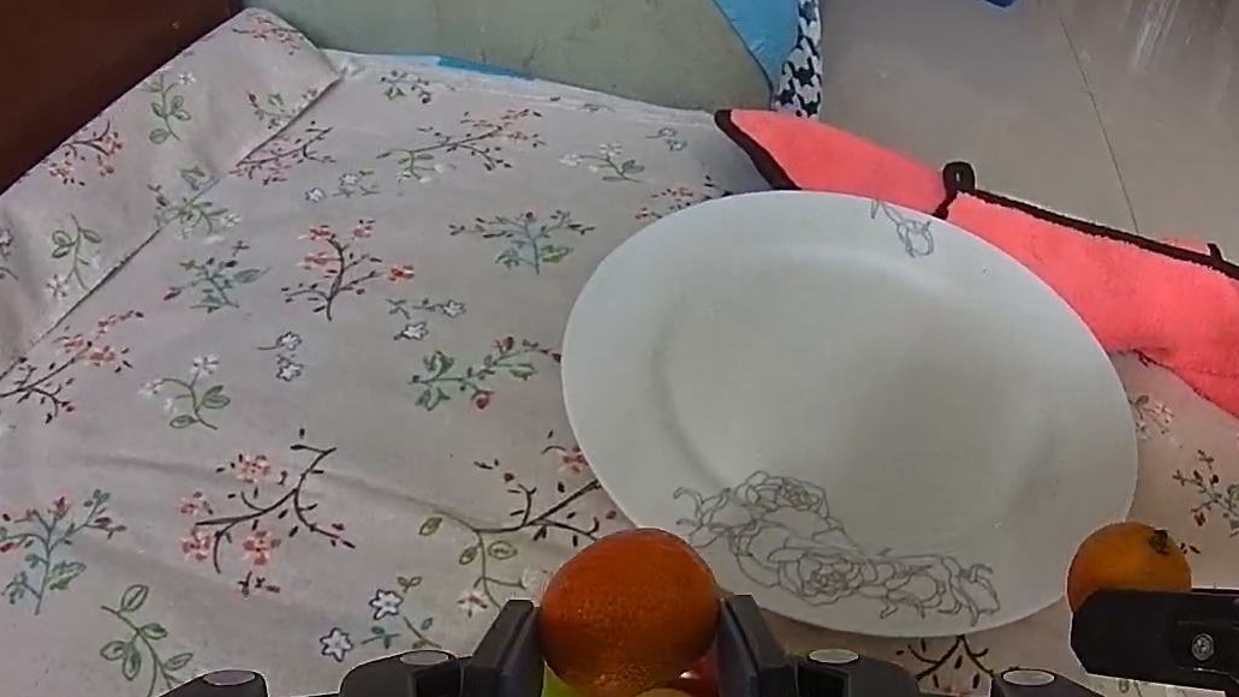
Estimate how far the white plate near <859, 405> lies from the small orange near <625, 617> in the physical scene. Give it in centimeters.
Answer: 18.5 centimeters
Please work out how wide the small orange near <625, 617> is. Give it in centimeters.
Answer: 3.0 centimeters
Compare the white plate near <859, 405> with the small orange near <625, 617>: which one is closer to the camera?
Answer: the small orange
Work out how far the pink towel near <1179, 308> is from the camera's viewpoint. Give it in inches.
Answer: 12.6 inches
